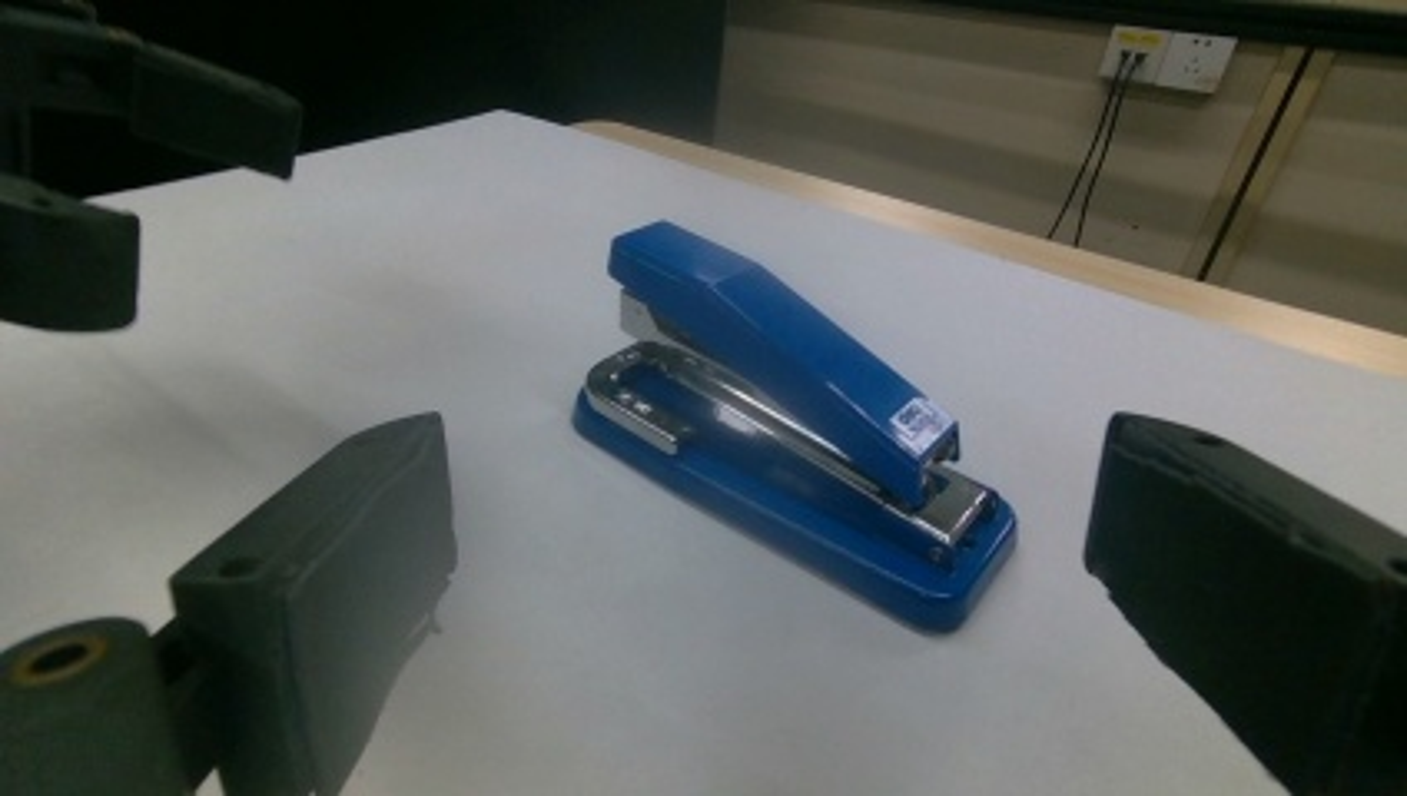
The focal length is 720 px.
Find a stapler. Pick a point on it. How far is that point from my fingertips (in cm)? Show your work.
Where the fingertips would meet: pixel (759, 439), depth ≈ 11.2 cm
Stapler: pixel (748, 406), depth ≈ 20.4 cm
Ahead = object depth - fingertip depth = 20.4 - 11.2 = 9.2 cm
Right of the fingertips ≈ 0.4 cm
Down from the fingertips ≈ -0.4 cm
Total distance = √(ahead² + right² + down²) = √(9.2² + 0.4² + (-0.4)²) = 9.2 cm
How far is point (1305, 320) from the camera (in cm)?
35.8
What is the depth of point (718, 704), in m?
0.15
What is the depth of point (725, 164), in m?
0.53
